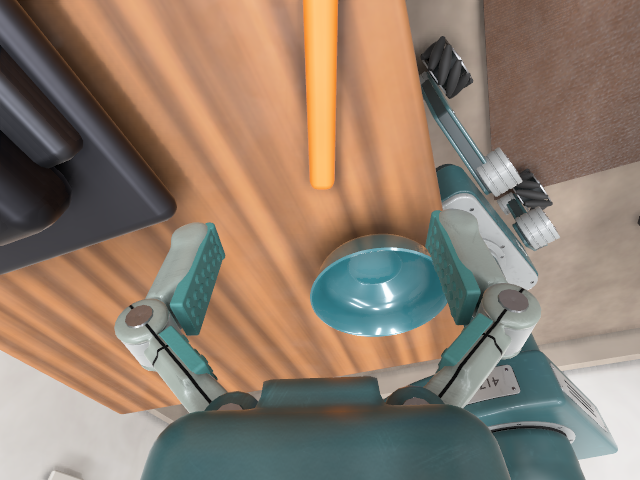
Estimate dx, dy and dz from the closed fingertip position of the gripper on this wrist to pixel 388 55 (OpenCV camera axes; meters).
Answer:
(0.047, -0.128, 0.129)

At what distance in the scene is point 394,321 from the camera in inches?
15.76

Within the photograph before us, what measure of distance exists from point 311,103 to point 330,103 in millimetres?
14

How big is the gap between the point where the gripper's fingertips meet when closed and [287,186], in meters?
0.21

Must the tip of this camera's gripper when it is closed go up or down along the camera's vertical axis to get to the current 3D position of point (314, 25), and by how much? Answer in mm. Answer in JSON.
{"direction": "up", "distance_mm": 132}

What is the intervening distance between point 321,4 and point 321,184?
0.424ft

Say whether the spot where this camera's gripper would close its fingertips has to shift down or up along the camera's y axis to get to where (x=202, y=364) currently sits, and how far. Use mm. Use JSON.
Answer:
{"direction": "down", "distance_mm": 31}

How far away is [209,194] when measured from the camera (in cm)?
32.9

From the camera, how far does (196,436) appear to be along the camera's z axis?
0.06m

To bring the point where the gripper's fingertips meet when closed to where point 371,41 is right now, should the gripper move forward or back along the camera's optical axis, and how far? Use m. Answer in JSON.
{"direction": "forward", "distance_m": 0.123}

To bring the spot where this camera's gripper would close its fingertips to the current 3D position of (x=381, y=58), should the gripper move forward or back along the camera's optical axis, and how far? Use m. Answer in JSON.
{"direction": "forward", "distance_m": 0.130}

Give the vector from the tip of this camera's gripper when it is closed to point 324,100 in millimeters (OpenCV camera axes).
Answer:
(2, -97, 132)

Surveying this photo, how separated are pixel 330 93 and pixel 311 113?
0.02m

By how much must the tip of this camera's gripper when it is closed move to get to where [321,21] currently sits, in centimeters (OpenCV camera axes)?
(0.0, -13.3, 9.9)

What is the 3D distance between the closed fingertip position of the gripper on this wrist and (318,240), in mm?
248

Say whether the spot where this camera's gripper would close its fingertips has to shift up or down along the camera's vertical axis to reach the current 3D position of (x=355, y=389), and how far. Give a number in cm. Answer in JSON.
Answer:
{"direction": "down", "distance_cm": 2.9}

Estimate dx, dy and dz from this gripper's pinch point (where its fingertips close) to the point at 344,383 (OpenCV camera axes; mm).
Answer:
(3, 29, -56)

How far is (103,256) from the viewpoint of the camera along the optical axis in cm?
38.5

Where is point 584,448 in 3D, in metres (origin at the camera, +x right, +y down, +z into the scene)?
(0.413, 0.326, 0.550)

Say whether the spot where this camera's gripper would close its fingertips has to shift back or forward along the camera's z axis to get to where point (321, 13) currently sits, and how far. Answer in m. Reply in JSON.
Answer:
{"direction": "forward", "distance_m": 0.096}
